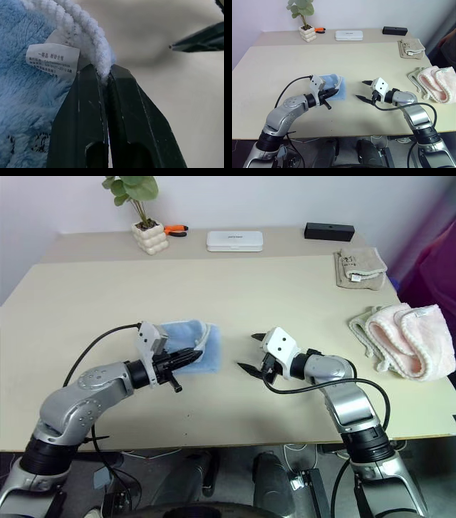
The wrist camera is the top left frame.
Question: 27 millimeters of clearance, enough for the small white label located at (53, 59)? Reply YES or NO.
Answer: YES

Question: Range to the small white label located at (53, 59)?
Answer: I'd say 109 millimeters.

